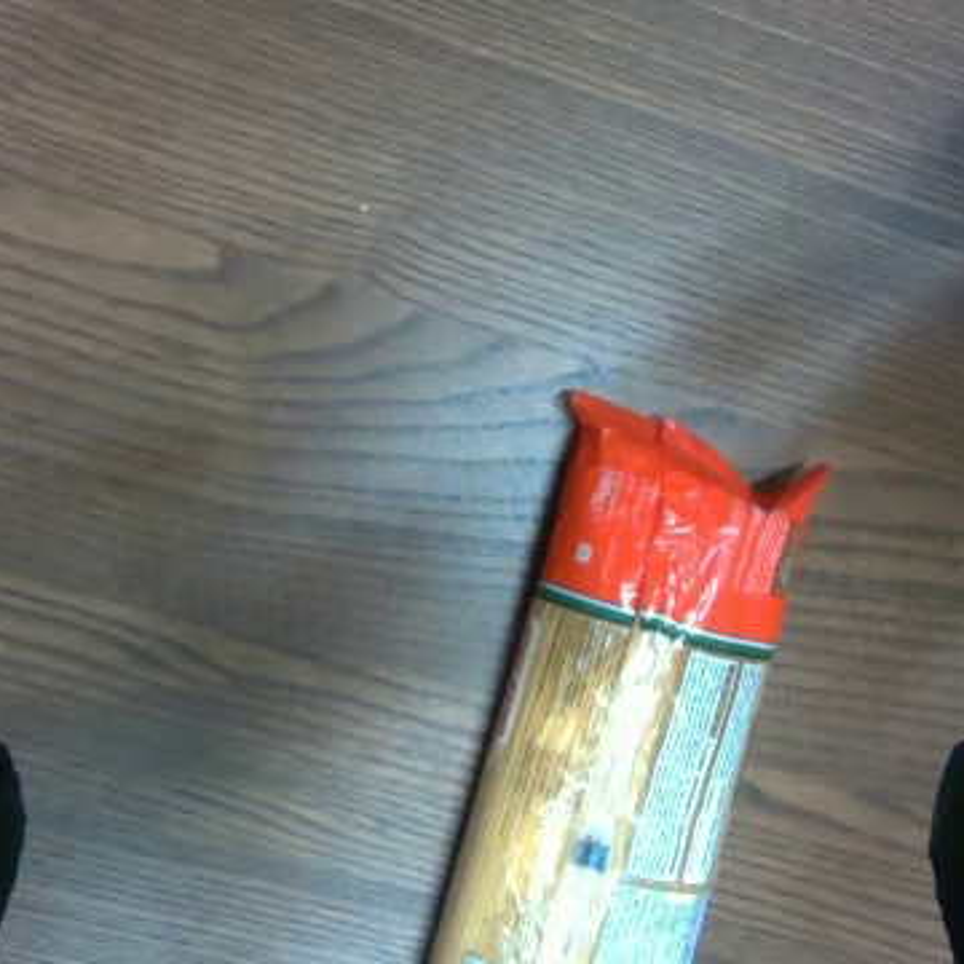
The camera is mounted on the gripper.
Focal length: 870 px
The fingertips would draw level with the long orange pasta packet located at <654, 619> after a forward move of 16 cm.
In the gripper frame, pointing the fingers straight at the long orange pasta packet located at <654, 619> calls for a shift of 6 cm to the right and 9 cm down.
